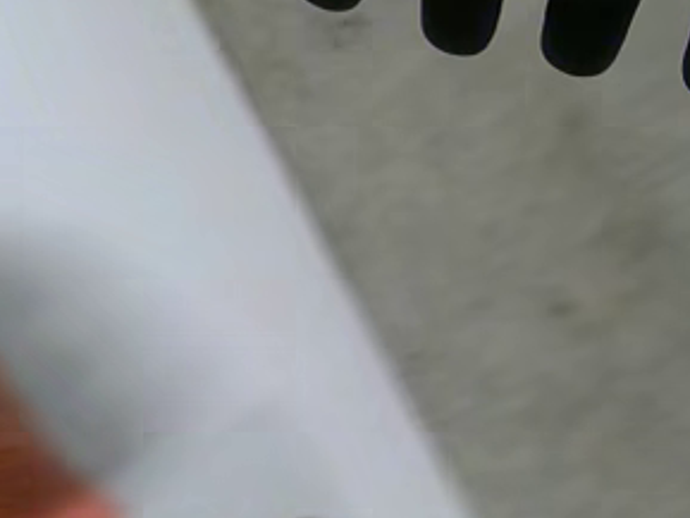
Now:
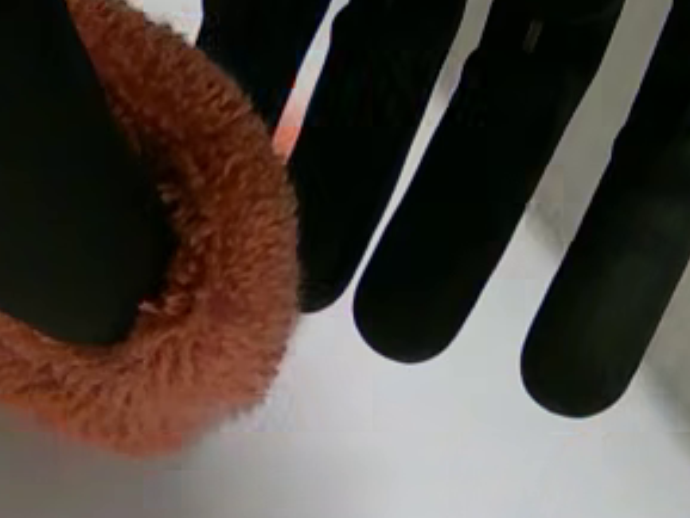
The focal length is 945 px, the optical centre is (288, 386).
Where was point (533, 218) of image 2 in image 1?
[215, 31]
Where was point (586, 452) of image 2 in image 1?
[204, 285]
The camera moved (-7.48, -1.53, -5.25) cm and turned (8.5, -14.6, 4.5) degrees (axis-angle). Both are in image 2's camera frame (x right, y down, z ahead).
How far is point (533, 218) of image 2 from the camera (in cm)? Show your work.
In image 1: (215, 31)
Lens distortion: small
With the camera's turn undone = (215, 31) rotated by (-8.5, 14.6, -4.5) degrees = (434, 179)
Disparity in x = 434 − 533 = -99 px
Pixels from centre = 434 − 288 = 146 px
Depth = (focal length × move right − pixels from centre × move ahead) / disparity = (945 × (-7.48) − 146 × (-5.25)) / (-99) = (-7068.6 − (-766.5)) / (-99) = -6302.1 / (-99) = 63.7 cm
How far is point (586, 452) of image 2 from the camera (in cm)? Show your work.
In image 1: (204, 285)
Lens distortion: small
With the camera's turn undone = (204, 285) rotated by (-8.5, 14.6, -4.5) degrees = (444, 423)
Disparity in x = 444 − 586 = -142 px
Pixels from centre = 444 − 288 = 156 px
Depth = (focal length × move right − pixels from centre × move ahead) / disparity = (945 × (-7.48) − 156 × (-5.25)) / (-142) = (-7068.6 − (-819)) / (-142) = -6249.6 / (-142) = 44.0 cm
